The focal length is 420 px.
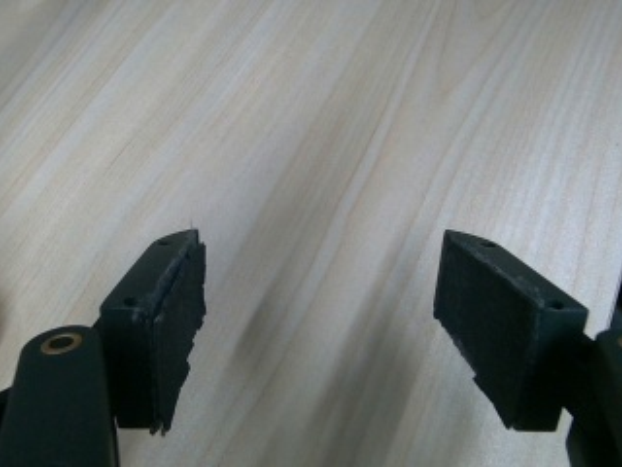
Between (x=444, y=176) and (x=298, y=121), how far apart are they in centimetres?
5.5

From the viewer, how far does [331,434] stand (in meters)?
0.119

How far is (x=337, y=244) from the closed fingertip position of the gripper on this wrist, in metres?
0.026

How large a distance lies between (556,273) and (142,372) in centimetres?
12.4

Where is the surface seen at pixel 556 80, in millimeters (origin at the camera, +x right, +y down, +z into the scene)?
(89, -56, 159)

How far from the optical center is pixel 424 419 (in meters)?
0.121

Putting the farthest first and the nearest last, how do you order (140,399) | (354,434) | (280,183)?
(280,183) > (354,434) > (140,399)

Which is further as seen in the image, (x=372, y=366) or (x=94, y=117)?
(x=94, y=117)

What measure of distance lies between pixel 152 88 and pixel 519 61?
5.52 inches

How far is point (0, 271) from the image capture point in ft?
0.449

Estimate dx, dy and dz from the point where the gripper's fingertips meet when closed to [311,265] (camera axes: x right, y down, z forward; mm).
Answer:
(-2, 3, 22)

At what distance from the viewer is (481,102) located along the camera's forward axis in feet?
0.512

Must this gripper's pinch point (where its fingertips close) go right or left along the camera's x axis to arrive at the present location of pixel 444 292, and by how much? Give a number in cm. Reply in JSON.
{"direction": "right", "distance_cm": 2.9}

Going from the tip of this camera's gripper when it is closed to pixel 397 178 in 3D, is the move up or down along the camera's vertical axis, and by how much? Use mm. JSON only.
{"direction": "up", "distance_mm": 26}

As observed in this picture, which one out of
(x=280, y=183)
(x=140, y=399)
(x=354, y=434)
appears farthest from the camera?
(x=280, y=183)

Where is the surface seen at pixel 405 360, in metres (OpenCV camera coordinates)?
(0.027, 0.037, 0.126)

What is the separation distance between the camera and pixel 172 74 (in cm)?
16.4

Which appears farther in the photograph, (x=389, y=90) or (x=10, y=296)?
(x=389, y=90)

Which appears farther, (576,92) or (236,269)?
(576,92)

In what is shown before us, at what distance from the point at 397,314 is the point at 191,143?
0.307ft

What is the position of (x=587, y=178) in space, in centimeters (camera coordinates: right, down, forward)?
(9.2, -1.8, 14.5)

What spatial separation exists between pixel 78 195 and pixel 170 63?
6.4 centimetres

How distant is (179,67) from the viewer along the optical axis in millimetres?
165

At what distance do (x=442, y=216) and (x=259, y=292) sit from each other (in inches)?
2.54

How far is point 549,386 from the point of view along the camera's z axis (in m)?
0.074

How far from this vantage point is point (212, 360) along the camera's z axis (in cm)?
12.6

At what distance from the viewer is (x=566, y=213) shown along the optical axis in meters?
0.141
